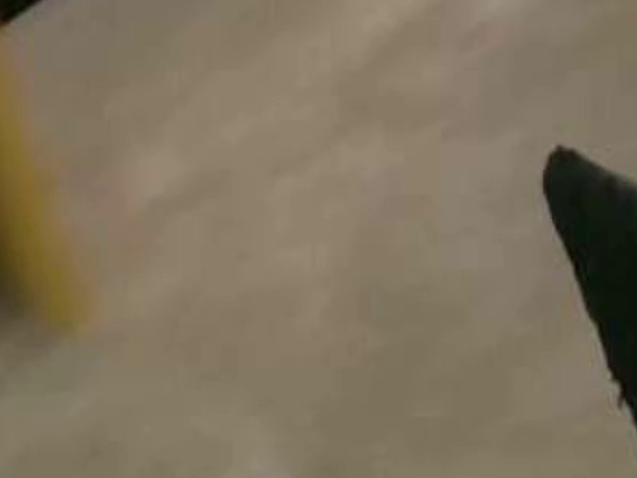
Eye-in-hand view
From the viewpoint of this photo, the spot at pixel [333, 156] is 727 mm away.
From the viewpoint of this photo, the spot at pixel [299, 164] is 730 mm away.
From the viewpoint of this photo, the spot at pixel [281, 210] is 685 mm away.
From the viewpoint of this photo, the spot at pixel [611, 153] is 643 mm away.
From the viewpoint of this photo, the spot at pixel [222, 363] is 568 mm away.
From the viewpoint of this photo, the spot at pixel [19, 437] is 553 mm away.
